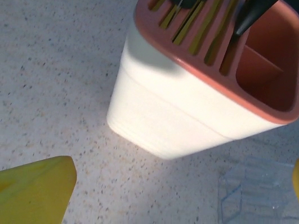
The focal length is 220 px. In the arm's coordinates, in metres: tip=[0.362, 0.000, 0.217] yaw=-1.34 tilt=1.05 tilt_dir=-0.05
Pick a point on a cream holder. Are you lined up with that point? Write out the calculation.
Cream holder: at (186, 122)
Where the gripper would land, going straight down: (109, 195)
Offset right in the picture ≈ 0.035 m
Offset up in the picture ≈ 0.050 m
Picture right, in the arm's axes = (cos(yaw), sin(yaw)) = (cos(-1.34), sin(-1.34)) = (0.229, -0.973)
Picture up, in the arm's axes = (-sin(yaw), cos(yaw)) = (0.973, 0.229)
Move = offset right * picture right + offset up * picture up = 0.035 * (0.229, -0.973) + 0.050 * (0.973, 0.229) = (0.057, -0.023) m
Goal = tip + move = (0.362, 0.000) + (0.057, -0.023) = (0.419, -0.023) m
Distance to move = sqrt(0.057^2 + (-0.023)^2) = 0.061 m
Lined up (within 0.02 m)? 0.061 >= 0.02, so no
